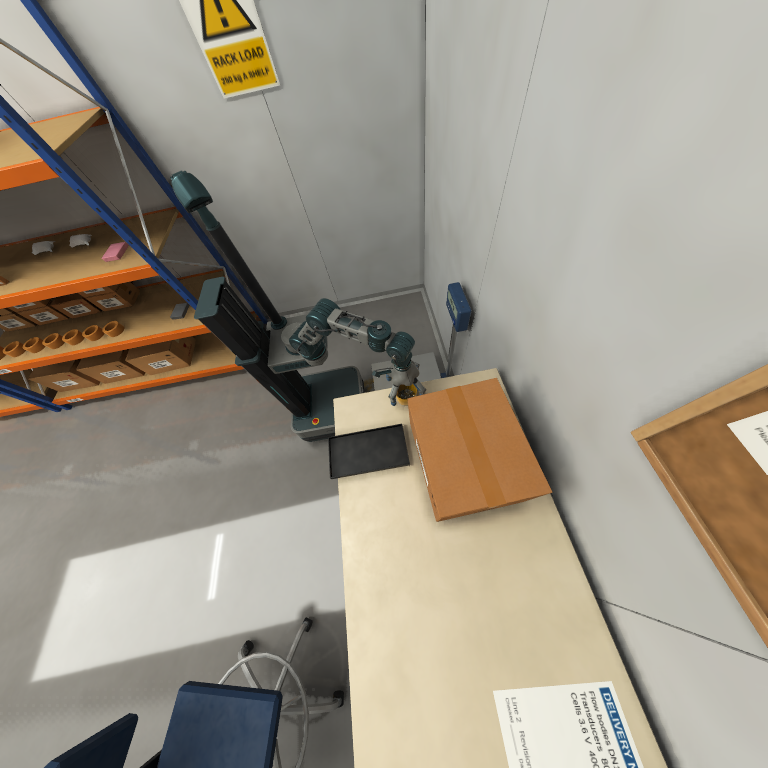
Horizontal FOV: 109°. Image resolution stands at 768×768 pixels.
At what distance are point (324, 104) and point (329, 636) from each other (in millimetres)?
2871

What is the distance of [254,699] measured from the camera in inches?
37.10

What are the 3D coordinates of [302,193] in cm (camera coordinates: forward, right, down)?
(180.1, -54.5, -127.5)

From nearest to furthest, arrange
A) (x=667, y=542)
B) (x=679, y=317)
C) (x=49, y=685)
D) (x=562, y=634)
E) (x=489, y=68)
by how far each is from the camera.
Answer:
(x=679, y=317), (x=667, y=542), (x=562, y=634), (x=489, y=68), (x=49, y=685)

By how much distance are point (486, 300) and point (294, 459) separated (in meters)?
1.623

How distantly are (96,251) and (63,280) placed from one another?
0.248 m

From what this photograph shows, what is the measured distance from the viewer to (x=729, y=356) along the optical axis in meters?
0.376

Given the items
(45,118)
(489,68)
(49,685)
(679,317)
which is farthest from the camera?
(49,685)

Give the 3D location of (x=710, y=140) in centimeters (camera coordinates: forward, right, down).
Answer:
(35.3, 42.8, -31.9)

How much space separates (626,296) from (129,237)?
76.26 inches

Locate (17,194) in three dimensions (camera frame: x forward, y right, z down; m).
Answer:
(1.593, -2.169, -1.122)

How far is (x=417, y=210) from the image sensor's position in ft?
6.570

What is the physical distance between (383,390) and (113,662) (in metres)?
2.181

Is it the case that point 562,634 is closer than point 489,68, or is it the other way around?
point 562,634

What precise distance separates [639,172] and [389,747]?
1345 millimetres

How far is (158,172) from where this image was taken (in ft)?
5.130

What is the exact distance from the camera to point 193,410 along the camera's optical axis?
2.269 metres

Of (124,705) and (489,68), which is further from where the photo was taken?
(124,705)

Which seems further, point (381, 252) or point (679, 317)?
point (381, 252)

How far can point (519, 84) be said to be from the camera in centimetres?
70.1

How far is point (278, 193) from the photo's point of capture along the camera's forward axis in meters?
1.781

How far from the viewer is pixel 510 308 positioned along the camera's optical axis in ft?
3.207

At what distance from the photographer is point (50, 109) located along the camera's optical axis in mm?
1334
